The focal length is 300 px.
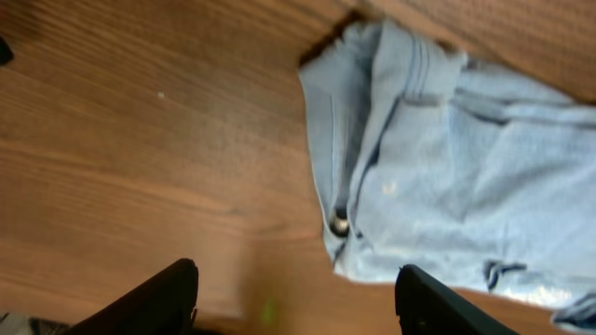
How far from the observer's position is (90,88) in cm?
17.3

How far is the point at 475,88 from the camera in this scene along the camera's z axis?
16.0 centimetres

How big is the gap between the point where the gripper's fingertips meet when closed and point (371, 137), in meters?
0.092

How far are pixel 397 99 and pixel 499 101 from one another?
2.44 inches

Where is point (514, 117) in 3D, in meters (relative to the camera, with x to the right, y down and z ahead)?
(0.118, -0.028, 0.163)

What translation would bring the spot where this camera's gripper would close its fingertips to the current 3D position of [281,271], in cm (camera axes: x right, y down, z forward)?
(-1.4, 5.9, 17.7)

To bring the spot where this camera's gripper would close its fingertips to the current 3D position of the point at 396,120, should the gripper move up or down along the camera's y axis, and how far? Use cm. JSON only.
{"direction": "up", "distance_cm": 5.8}

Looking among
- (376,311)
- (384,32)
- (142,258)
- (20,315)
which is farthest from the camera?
(20,315)

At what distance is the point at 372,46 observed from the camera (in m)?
0.150

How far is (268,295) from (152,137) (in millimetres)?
190

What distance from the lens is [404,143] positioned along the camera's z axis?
0.525ft

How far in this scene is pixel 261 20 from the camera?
148 mm

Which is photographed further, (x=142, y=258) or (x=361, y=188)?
(x=142, y=258)

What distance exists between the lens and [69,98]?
17.7 centimetres

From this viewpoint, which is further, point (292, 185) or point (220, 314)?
point (220, 314)

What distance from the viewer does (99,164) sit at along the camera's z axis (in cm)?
20.6

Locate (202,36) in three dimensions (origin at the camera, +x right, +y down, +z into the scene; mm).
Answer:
(-49, -67, 154)

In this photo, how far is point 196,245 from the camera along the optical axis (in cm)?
25.4

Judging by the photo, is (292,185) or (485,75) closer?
(485,75)

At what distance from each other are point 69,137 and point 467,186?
0.249m

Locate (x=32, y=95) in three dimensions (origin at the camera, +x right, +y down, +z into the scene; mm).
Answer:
(-157, -43, 176)

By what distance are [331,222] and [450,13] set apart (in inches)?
5.80

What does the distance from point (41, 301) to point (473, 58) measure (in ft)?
1.465

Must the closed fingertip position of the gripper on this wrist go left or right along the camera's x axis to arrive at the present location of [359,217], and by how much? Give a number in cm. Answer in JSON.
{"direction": "right", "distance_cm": 3.9}

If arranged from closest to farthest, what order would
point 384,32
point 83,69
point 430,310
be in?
point 430,310
point 384,32
point 83,69

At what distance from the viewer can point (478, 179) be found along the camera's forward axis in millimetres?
173

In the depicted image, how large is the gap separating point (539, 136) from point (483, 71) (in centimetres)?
4.9
